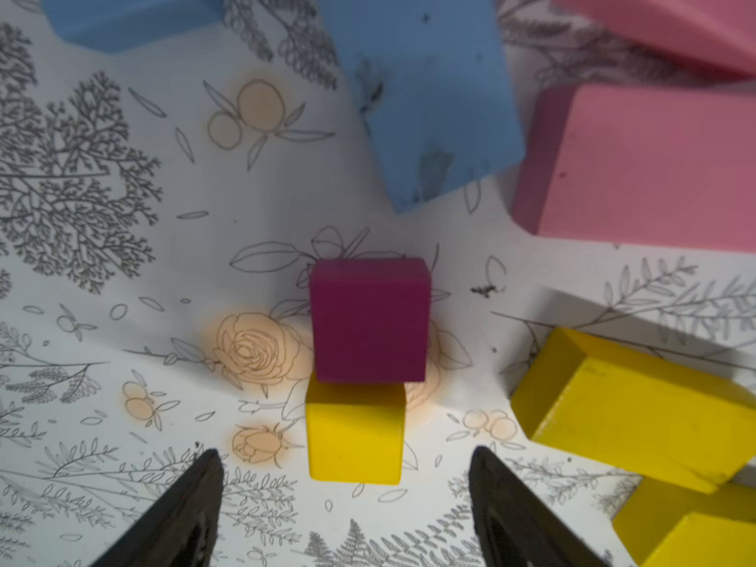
**Give the two-axis move, ignoring depth, that centers the gripper on the small magenta cube at [370, 296]. A rough figure will do.**
Jog 7 mm to the right and 50 mm up.

**How far left or right should I steer the arm to line up with the light blue block at [420, 52]? A rough figure will do.**
Best guess: 15 mm to the right.

**Hey, is the hand aimed at the short yellow block at [606, 402] to within about 45 mm?**
no

**From the tips of the fingers, how far is it to the yellow brick at [678, 526]? A rough figure will do.**
Estimated at 110 mm.

**Work out whether, in its camera frame, the gripper shifts up or down to point straight at the light blue block at [420, 52].**
I'd say up.

**How far forward is the light blue block at [420, 52], measured from the fingertips along where the gripper points? A rough figure will do.**
Something like 9 mm.

**what's the forward distance to the small magenta cube at [370, 296] from the fingertips along the approach axis
A rough figure will do.**
Looks like 6 mm.

